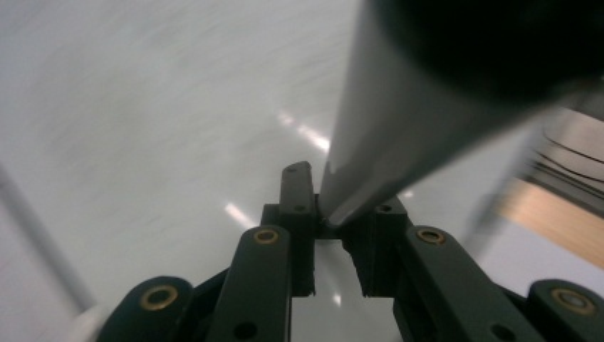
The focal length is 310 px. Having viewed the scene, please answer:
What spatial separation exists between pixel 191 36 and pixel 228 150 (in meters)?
0.08

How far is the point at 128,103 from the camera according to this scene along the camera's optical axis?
0.587 feet

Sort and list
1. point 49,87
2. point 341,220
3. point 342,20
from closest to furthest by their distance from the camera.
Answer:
point 341,220 < point 342,20 < point 49,87

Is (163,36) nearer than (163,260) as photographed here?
No

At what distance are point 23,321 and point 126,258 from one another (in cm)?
8.4

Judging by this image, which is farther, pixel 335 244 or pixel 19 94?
pixel 19 94

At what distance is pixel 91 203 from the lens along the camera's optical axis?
0.561 feet

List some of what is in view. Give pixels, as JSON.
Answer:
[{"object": "grey marker", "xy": [399, 107]}]

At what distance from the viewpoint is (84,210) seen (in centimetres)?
17.2

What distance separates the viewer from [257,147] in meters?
0.14

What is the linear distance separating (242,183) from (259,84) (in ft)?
0.16

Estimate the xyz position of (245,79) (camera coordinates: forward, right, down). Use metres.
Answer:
(0.153, -0.028, -0.045)

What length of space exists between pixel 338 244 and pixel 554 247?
0.827 feet

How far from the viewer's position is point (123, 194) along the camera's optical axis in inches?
6.47

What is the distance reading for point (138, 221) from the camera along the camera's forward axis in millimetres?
156

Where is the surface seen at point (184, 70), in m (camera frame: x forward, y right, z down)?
(0.169, -0.064, -0.055)

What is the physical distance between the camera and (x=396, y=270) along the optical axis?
77 millimetres

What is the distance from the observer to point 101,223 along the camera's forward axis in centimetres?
16.5
